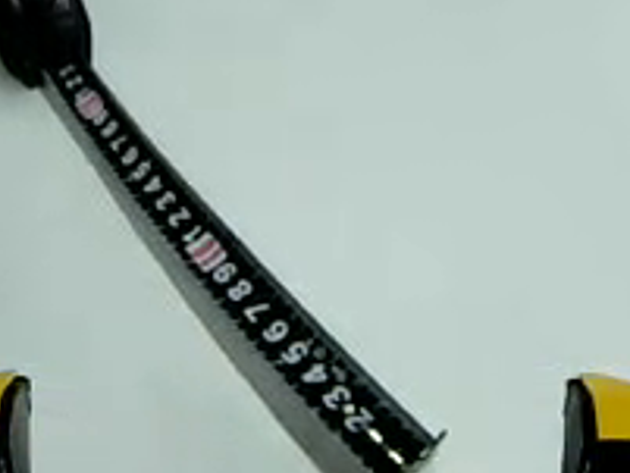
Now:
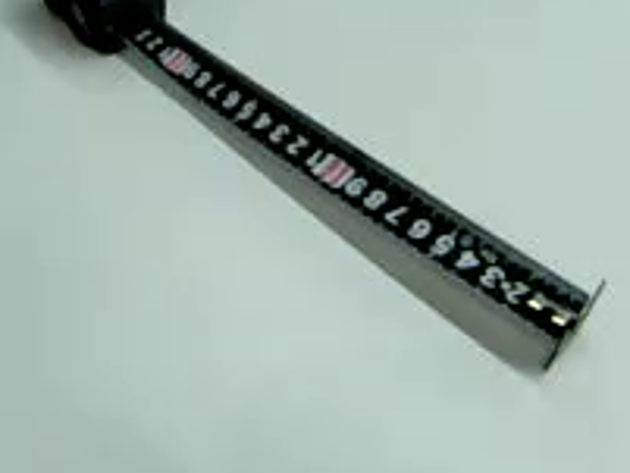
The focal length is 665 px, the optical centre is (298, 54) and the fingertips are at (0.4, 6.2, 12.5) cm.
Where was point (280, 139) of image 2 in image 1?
[165, 207]
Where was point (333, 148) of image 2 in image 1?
[211, 227]
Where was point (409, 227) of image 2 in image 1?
[266, 326]
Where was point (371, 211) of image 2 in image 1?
[232, 303]
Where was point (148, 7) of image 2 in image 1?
[74, 42]
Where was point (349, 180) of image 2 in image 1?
[219, 264]
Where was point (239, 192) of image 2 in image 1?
[122, 256]
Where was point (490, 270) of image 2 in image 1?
[336, 389]
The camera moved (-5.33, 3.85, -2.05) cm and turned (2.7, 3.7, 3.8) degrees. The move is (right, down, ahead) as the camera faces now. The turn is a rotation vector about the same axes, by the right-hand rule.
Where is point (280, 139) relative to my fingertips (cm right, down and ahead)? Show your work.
Match in image 1: (165, 207)
Lens distortion: small
With the camera's turn undone = (165, 207) rotated by (-2.7, -3.7, -3.8) degrees = (130, 253)
Shift in x = 130 - 280 = -150 px
Pixels from centre = 130 - 298 = -168 px
Depth = (focal length * move right - pixels from centre * move ahead) / shift = (665 * (-5.33) - (-168) * (-2.05)) / (-150) = (-3544.45 - 344.4) / (-150) = -3888.85 / (-150) = 25.9 cm
Right of the camera = (x - centre x) * depth / focal length = (280 - 298) * 25.9 / 665 = -0.7 cm
Down from the camera = (y - centre y) * depth / focal length = (139 - 54) * 25.9 / 665 = 3.3 cm
From the fingertips = (right, down, depth) - fingertips = (-0.7, 3.3, 25.9) - (0.4, 6.2, 12.5) = (-1.1, -2.9, 13.4) cm
Between the fingers? no
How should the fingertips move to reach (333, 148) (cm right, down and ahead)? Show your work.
Match in image 1: (211, 227)
Lens distortion: small
With the camera's turn undone = (211, 227) rotated by (-2.7, -3.7, -3.8) degrees = (178, 270)
Shift in x = 178 - 333 = -155 px
Pixels from centre = 178 - 298 = -120 px
Depth = (focal length * move right - pixels from centre * move ahead) / shift = (665 * (-5.33) - (-120) * (-2.05)) / (-155) = (-3544.45 - 246) / (-155) = -3790.45 / (-155) = 24.5 cm
Right of the camera = (x - centre x) * depth / focal length = (333 - 298) * 24.5 / 665 = 1.3 cm
Down from the camera = (y - centre y) * depth / focal length = (148 - 54) * 24.5 / 665 = 3.5 cm
From the fingertips = (right, down, depth) - fingertips = (1.3, 3.5, 24.5) - (0.4, 6.2, 12.5) = (0.9, -2.7, 12.0) cm
Between the fingers? no
